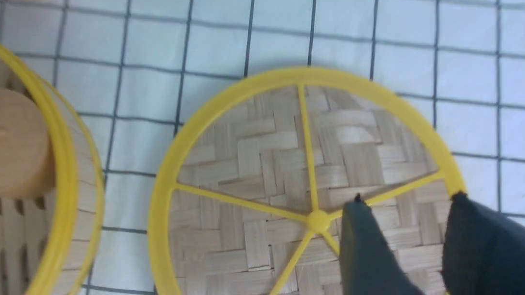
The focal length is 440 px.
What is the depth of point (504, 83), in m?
0.345
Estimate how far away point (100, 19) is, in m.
0.364
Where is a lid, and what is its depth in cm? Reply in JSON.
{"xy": [258, 151], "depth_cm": 30.8}
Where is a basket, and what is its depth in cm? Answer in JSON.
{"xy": [60, 151], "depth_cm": 27.1}
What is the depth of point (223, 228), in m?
0.299
